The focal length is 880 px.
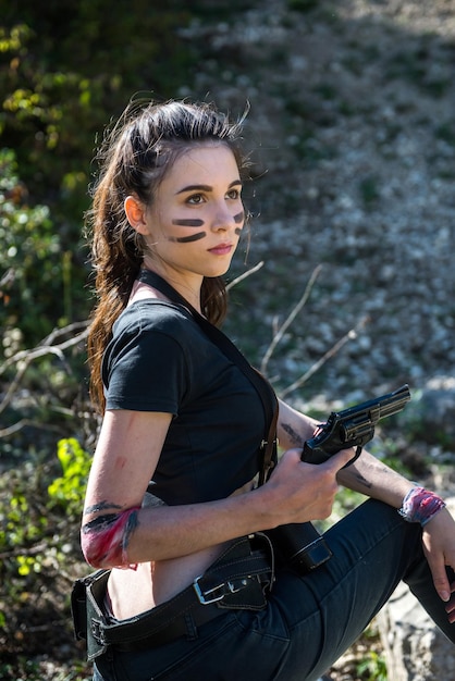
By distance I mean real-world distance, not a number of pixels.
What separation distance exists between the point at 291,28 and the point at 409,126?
2.30 metres

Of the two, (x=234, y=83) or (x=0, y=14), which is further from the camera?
(x=234, y=83)

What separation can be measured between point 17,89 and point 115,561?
19.0 feet

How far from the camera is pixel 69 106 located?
663cm

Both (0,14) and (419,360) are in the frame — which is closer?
(419,360)

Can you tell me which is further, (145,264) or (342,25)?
(342,25)

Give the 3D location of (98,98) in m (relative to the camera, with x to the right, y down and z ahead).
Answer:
(-0.99, -1.86, 6.74)

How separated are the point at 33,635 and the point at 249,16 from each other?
8881mm

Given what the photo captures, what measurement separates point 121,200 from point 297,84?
7.76 meters

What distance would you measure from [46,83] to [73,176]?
2.65 ft

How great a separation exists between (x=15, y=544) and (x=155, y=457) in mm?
1684

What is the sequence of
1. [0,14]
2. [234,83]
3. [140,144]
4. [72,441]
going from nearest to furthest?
1. [140,144]
2. [72,441]
3. [0,14]
4. [234,83]

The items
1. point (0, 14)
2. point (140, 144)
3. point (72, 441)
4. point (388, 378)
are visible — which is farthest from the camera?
point (0, 14)

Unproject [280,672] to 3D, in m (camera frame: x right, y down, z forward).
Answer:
(0.11, 0.70, 1.86)

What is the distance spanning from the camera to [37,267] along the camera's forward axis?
19.0 ft

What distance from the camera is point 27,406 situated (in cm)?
487

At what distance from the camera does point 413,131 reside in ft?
29.1

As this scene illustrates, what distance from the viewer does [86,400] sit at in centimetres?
332

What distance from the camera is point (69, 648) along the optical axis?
10.1ft

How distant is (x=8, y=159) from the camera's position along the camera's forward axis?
179 inches

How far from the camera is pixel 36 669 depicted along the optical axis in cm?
294

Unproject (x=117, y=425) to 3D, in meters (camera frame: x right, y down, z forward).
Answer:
(-0.22, 0.17, 1.74)

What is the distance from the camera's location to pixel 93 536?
1.79 metres
